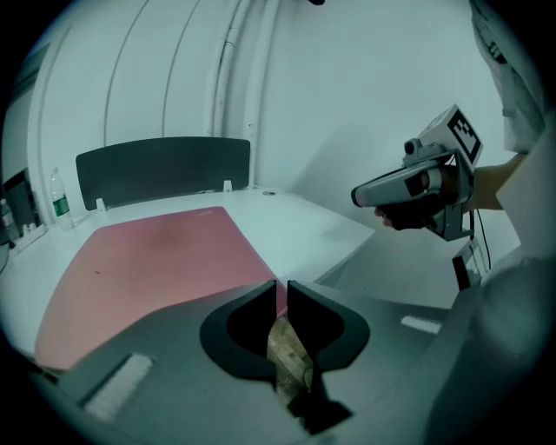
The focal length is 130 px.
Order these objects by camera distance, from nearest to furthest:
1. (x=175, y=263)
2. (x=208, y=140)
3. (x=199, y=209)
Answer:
(x=175, y=263) → (x=199, y=209) → (x=208, y=140)

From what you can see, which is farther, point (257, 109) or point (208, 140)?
point (257, 109)

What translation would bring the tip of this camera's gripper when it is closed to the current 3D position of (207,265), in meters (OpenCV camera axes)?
(-0.132, 0.024, 0.090)

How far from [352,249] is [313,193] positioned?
419 mm

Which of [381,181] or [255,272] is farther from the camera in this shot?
[255,272]

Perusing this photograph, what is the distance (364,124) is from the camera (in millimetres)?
404

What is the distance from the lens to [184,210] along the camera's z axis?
37.9cm

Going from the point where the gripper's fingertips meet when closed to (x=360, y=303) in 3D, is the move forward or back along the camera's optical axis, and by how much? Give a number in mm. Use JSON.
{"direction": "back", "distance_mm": 51}

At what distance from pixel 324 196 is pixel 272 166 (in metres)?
0.399

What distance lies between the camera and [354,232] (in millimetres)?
366

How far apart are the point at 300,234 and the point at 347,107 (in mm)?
580

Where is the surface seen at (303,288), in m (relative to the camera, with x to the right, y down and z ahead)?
(0.017, 0.050, 0.087)

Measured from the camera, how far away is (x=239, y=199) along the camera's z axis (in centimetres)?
53.0

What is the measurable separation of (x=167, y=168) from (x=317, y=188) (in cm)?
68.2

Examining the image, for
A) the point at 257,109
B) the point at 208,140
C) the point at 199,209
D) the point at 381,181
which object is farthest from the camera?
the point at 257,109

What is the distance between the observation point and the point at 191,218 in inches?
13.28

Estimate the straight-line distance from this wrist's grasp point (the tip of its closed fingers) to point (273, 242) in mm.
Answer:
179

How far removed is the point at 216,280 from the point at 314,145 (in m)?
0.663

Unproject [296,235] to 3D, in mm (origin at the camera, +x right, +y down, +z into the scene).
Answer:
(41, 40, 322)

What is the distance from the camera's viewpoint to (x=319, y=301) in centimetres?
6.7

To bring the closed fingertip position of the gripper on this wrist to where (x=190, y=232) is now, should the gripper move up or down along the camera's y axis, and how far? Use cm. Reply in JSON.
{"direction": "up", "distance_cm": 2.3}

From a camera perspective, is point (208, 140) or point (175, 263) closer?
point (175, 263)

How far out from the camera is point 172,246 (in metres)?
0.223

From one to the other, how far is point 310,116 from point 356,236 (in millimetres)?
602

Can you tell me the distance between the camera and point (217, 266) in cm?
20.3

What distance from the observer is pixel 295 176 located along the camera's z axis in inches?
27.55

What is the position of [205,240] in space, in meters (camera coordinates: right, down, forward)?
(-0.161, 0.044, 0.260)
